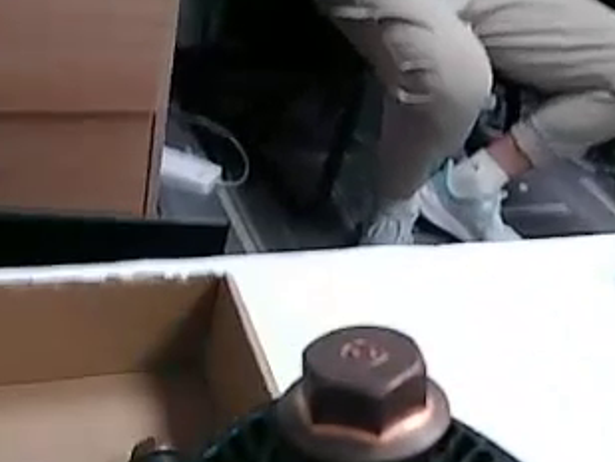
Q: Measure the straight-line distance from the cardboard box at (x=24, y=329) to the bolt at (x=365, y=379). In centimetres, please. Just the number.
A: 26.6
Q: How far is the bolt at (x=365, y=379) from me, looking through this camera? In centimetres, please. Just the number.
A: 11.3
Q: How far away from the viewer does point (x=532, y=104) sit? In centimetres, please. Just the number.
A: 177.2
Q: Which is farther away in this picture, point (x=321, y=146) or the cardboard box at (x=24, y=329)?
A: point (x=321, y=146)
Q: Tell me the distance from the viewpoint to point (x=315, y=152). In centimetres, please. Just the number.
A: 203.7
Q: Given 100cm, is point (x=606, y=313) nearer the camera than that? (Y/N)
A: Y
